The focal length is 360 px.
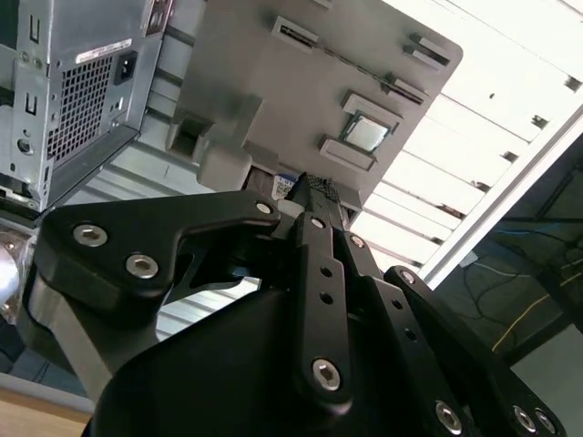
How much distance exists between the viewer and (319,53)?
315mm

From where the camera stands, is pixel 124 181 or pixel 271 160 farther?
pixel 124 181

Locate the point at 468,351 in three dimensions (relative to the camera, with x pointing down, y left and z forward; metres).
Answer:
(0.037, -0.048, 0.096)

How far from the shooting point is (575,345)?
157.5 cm

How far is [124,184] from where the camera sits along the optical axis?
0.40 m

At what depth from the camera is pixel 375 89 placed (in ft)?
1.08

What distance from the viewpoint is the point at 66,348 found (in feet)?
0.24

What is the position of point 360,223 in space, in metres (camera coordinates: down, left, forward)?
(0.009, -0.081, 0.417)

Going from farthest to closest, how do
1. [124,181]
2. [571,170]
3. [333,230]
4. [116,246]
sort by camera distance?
[571,170], [124,181], [333,230], [116,246]

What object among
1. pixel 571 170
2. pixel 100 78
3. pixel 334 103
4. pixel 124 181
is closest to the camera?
pixel 100 78

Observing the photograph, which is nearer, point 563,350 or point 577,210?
point 577,210

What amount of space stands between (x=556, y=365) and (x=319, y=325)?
205.7 centimetres

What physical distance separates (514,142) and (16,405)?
6.439 ft

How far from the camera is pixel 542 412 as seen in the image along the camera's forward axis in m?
0.09

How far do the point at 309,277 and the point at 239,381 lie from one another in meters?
0.03

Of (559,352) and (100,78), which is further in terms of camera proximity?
(559,352)

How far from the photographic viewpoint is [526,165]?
0.37 metres

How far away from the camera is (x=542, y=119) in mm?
350

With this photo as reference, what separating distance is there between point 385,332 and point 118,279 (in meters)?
0.06

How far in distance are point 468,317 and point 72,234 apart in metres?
1.84

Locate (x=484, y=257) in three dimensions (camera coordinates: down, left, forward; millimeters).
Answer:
(168, -784, 1448)

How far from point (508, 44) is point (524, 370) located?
1935mm

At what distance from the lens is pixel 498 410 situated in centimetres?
8.2
